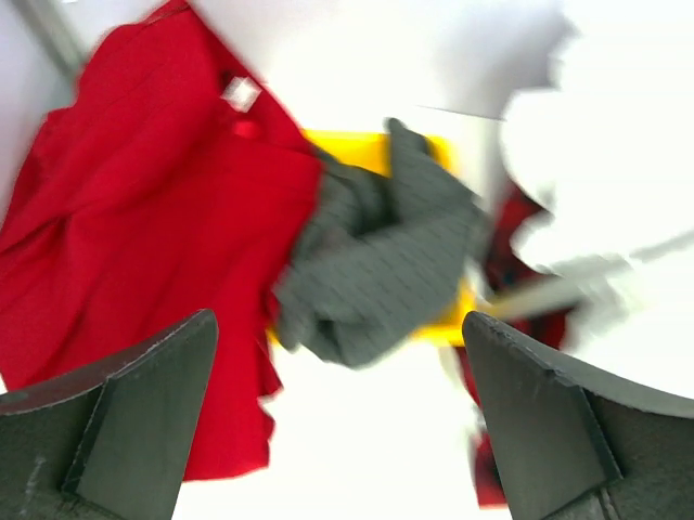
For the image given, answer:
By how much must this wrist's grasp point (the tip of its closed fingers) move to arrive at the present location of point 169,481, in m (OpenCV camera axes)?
(-0.044, 0.037, -0.041)

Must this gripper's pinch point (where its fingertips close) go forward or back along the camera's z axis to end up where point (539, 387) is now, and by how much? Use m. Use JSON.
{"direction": "back", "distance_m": 0.056}

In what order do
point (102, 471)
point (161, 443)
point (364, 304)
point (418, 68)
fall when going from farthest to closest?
point (418, 68)
point (364, 304)
point (161, 443)
point (102, 471)

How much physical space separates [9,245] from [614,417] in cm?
52.2

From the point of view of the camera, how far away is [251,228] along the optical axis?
442 mm

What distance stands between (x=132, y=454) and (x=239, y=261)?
0.34m

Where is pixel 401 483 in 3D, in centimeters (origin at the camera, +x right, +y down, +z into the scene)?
(5.6, 23.2, 44.3)

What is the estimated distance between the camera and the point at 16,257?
0.41 m

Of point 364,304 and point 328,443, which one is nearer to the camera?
point 364,304

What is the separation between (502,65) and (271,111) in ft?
0.95

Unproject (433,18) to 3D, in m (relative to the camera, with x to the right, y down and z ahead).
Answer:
(0.094, -0.272, 0.465)

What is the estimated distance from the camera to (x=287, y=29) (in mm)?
495

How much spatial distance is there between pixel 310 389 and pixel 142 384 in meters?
0.39

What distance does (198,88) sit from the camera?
37.3 centimetres

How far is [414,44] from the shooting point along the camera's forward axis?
0.50m

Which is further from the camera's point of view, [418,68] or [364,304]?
[418,68]

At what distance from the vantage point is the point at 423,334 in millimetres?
439

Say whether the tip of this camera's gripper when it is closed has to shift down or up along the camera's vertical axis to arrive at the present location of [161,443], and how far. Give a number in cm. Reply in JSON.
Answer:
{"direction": "down", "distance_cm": 2.5}

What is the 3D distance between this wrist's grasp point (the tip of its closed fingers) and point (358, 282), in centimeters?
18.9

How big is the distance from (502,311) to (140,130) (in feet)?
1.25

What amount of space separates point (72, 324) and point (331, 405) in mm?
269

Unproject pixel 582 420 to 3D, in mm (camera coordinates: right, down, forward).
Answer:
(42, 28, 76)

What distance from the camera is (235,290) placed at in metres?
0.40

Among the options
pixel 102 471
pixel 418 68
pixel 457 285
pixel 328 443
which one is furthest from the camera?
pixel 418 68

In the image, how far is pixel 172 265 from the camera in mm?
411

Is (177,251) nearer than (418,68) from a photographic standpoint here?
Yes

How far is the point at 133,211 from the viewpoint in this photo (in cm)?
40.8
